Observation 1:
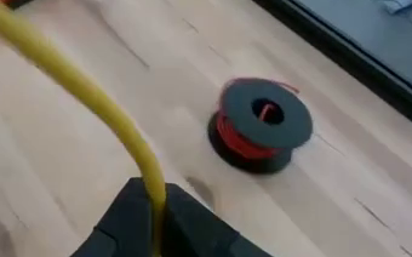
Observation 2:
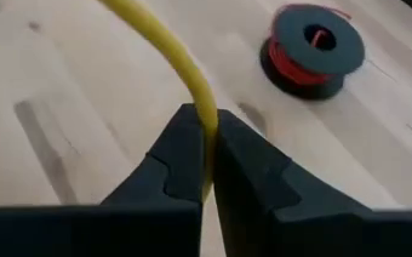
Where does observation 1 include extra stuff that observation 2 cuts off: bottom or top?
top

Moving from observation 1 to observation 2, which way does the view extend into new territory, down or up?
down

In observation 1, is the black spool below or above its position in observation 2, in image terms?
below

